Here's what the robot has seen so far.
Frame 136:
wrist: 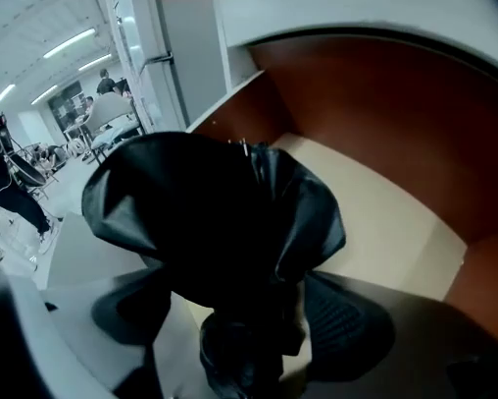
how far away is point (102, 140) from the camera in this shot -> 84.3 centimeters.
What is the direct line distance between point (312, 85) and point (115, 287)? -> 22.3 centimeters.
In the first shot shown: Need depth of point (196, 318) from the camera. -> 15.0 centimeters.
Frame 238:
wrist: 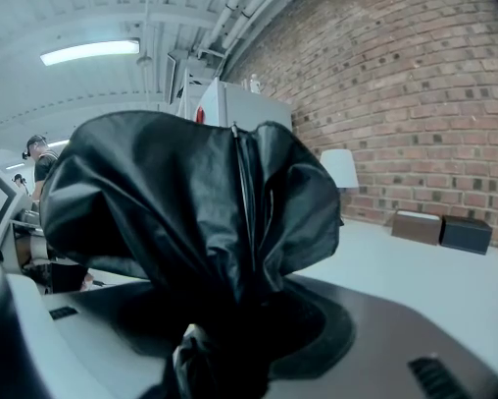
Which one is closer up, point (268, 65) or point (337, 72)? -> Point (337, 72).
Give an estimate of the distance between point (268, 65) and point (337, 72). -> 75.1 centimeters.
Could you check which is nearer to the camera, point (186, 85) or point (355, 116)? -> Point (355, 116).
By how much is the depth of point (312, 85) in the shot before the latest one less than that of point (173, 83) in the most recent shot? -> 168.0 centimeters.
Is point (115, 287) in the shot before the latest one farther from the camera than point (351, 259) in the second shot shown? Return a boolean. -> False
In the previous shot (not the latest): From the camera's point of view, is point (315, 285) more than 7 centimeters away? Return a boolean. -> True
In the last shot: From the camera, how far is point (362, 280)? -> 31.8 centimeters.
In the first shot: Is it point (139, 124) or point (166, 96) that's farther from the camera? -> Point (139, 124).
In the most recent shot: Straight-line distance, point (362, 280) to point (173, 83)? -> 293.4 centimeters.
